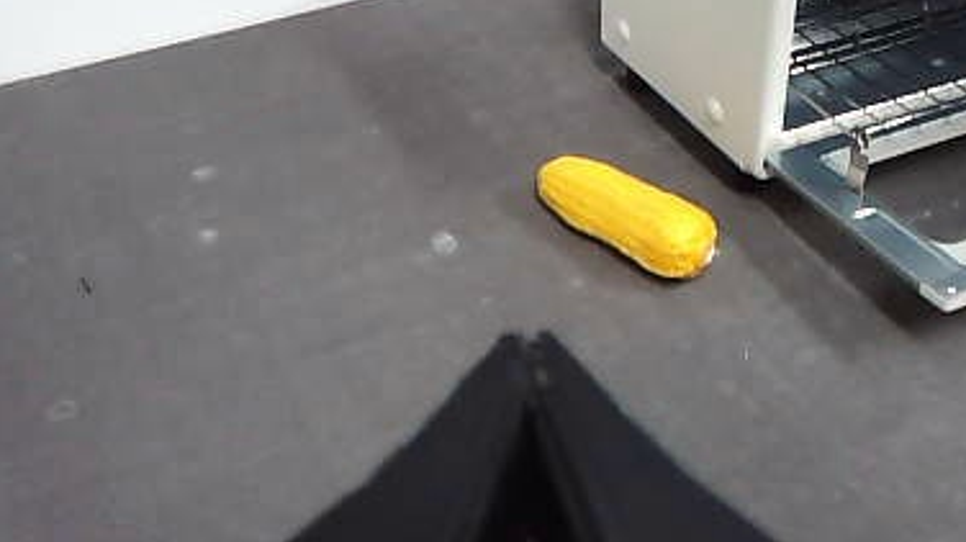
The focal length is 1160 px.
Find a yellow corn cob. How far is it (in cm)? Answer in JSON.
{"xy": [605, 204], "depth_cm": 69.6}
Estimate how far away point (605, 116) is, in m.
0.834
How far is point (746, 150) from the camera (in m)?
0.726
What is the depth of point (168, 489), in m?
0.564
